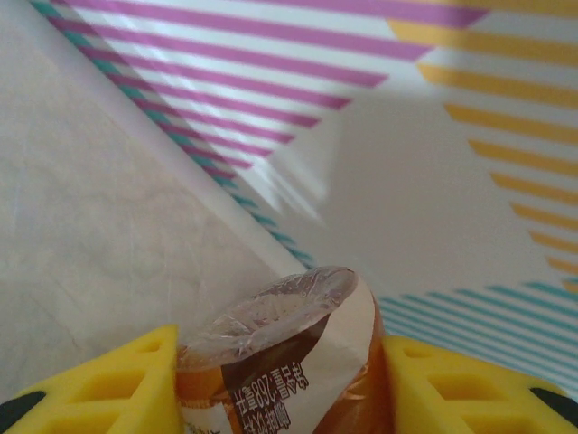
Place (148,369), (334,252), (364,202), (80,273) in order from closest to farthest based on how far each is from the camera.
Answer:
1. (148,369)
2. (80,273)
3. (364,202)
4. (334,252)

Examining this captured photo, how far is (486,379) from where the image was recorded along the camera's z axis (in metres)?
0.067

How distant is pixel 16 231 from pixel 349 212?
103 mm

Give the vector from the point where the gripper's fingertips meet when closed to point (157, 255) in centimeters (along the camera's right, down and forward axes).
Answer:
(-4.1, -2.3, 2.1)

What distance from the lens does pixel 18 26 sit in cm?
10.6

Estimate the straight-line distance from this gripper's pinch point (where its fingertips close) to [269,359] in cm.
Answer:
2.0

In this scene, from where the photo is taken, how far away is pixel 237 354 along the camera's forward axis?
7.5 centimetres

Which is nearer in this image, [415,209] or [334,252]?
[415,209]

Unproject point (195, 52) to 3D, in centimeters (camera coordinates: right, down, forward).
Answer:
(-2.7, -5.1, 10.9)

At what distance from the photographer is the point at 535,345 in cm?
14.2

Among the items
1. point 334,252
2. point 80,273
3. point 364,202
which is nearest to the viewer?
point 80,273

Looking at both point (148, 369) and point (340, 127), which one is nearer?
point (148, 369)

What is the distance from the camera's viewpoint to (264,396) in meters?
0.072

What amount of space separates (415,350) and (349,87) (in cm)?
6.8

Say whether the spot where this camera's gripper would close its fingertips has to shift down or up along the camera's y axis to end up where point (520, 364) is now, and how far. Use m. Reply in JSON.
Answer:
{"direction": "down", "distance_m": 0.030}

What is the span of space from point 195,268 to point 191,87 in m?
0.061

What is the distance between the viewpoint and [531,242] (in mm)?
107

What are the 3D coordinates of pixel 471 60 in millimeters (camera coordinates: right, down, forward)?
(42, -35, 79)

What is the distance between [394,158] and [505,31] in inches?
1.65

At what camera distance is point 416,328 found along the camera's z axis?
171 millimetres

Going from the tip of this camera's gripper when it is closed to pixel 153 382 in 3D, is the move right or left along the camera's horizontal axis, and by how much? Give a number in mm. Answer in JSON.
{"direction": "left", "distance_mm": 25}

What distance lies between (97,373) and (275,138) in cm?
8.4

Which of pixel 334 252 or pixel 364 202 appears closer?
pixel 364 202

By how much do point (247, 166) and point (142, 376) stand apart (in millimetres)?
86

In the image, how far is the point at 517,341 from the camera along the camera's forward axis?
14.5 cm

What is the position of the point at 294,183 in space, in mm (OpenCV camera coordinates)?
(4, -13, 133)

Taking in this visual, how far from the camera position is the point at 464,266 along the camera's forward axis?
127mm
